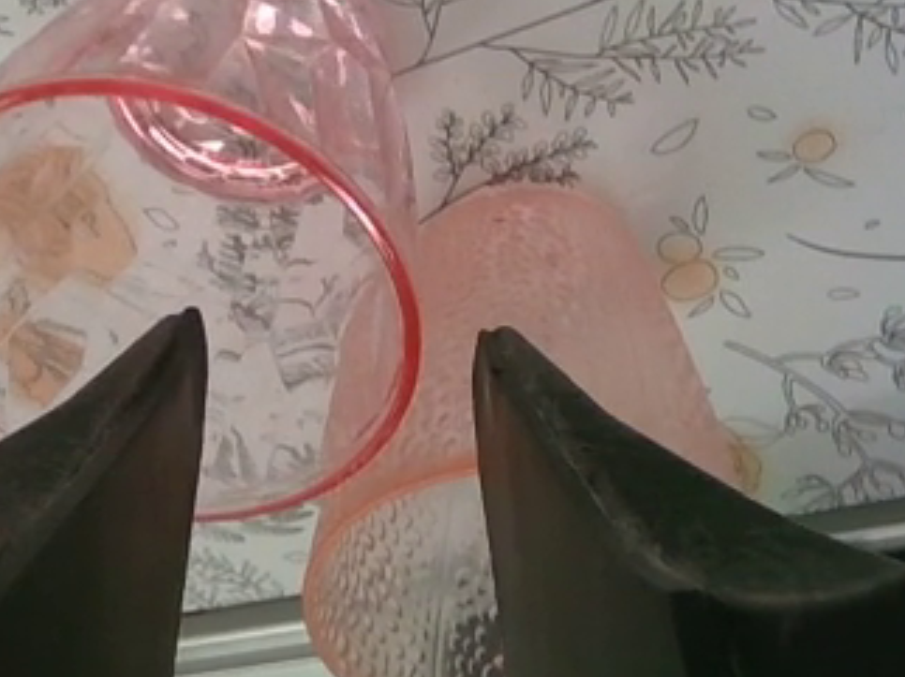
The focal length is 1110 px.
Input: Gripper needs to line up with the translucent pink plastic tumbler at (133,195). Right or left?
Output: left
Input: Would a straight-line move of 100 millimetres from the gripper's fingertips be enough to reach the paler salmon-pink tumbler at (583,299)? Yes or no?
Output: yes
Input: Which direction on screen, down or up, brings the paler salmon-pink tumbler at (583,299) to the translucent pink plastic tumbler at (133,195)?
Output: up
